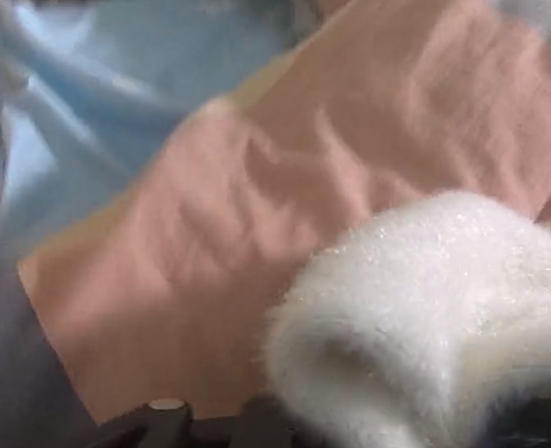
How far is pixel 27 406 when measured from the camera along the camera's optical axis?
15.1 cm

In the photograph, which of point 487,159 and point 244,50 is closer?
point 487,159

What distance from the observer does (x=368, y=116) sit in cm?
21.8

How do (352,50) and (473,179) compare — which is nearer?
(473,179)

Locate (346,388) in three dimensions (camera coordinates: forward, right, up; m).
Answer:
(0.096, 0.011, -0.026)

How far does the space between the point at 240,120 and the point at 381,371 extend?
5.97 inches

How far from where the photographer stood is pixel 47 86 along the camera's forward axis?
0.940ft

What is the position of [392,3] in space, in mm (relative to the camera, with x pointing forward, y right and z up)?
(256, 49, 98)

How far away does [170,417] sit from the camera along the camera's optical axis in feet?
0.306

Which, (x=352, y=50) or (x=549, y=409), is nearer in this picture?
(x=549, y=409)

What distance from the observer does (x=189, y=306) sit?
17.5cm

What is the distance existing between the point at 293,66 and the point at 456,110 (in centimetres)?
7.1

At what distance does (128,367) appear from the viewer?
16.3 centimetres

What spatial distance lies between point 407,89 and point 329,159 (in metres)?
0.045

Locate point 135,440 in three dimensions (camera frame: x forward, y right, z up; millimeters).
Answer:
(90, -23, -33)

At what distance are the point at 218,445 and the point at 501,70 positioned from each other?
194 mm

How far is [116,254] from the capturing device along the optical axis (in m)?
0.178

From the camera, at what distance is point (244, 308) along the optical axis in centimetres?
17.7

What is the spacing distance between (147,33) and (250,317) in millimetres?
256

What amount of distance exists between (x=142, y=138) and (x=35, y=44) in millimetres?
80

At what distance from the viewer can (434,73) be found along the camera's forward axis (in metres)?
0.226

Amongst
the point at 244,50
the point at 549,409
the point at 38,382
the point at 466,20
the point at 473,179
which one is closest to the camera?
the point at 549,409

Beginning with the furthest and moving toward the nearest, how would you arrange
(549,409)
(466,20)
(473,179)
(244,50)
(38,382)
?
(244,50) > (466,20) > (473,179) > (38,382) > (549,409)
